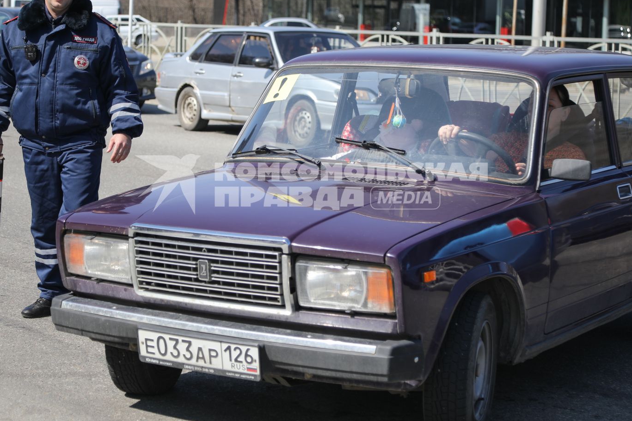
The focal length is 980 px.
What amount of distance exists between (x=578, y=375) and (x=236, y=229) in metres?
2.27

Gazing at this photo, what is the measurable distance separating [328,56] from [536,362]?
1.99 metres

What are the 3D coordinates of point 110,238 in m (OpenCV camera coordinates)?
(-0.85, 0.12, 4.08)

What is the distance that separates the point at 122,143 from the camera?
5.32 metres

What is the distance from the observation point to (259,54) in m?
14.6

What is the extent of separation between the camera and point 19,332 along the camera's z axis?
5482 millimetres

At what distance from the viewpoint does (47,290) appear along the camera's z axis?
18.6 feet

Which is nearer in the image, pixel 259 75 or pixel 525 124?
pixel 525 124

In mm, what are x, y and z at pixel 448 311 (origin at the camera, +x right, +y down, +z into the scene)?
(491, 374, 3660)

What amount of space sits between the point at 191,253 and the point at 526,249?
1398 mm

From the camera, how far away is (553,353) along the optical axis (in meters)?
5.50

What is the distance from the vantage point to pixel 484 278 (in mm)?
3811

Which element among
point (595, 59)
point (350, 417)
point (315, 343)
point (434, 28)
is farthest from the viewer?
point (434, 28)

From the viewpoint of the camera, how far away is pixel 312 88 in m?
5.13

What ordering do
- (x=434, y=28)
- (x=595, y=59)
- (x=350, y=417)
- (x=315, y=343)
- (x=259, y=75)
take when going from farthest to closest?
1. (x=434, y=28)
2. (x=259, y=75)
3. (x=595, y=59)
4. (x=350, y=417)
5. (x=315, y=343)

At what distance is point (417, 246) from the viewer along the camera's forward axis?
357 cm

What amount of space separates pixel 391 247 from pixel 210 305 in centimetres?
78

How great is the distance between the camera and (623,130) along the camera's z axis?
206 inches

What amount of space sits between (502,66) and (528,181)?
64 centimetres

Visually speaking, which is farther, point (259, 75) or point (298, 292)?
point (259, 75)

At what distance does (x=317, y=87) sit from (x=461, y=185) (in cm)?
118

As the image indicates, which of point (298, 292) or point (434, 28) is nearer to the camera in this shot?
point (298, 292)

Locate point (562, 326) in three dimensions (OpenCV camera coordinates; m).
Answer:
(1.13, 0.53, 4.54)
